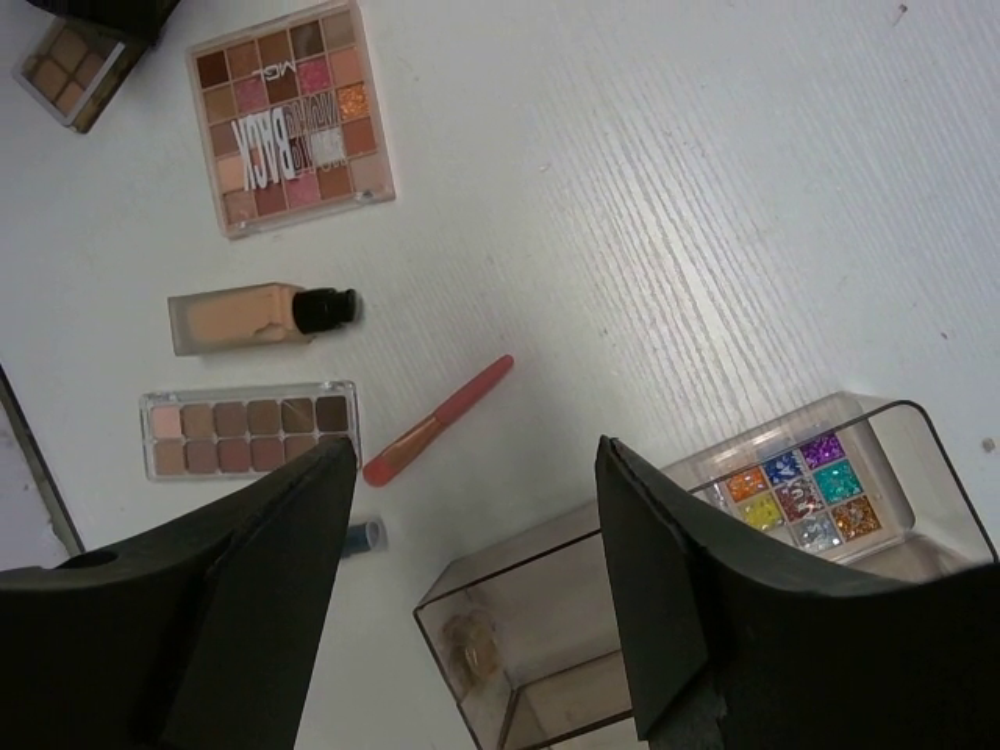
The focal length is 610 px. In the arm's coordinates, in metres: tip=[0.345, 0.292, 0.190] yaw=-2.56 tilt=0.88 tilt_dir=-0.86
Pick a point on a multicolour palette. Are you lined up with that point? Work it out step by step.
Multicolour palette: pixel (791, 492)
Where the gripper would land, going straight down: (542, 409)
Offset right in the image ≈ 0.124 m
Offset up in the image ≈ -0.039 m
Image right, in the arm's axes = (cos(yaw), sin(yaw)) = (cos(-2.56), sin(-2.56)) = (-0.836, -0.549)
Image up, in the arm's axes = (-sin(yaw), cos(yaw)) = (0.549, -0.836)
Move = offset right × image right + offset up × image up = 0.124 × (-0.836, -0.549) + (-0.039) × (0.549, -0.836) = (-0.125, -0.035) m
New position = tip + move = (0.345, 0.292) + (-0.125, -0.035) = (0.220, 0.257) m
Distance to move = √((-0.125)² + (-0.035)²) = 0.130 m
Lined up (within 0.02 m)? 0.130 ≥ 0.02, so no
